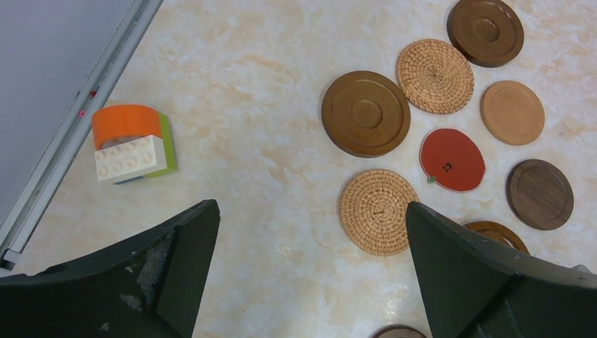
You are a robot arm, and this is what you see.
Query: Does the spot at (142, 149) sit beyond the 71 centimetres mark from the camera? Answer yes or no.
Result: No.
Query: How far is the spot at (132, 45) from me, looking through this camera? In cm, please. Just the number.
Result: 40.8
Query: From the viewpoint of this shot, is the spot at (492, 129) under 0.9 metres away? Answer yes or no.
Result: Yes.
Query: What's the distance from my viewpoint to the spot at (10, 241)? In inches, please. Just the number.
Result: 13.5
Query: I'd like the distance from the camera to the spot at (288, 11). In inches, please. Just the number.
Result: 16.7
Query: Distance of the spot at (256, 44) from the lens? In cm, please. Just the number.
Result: 40.9
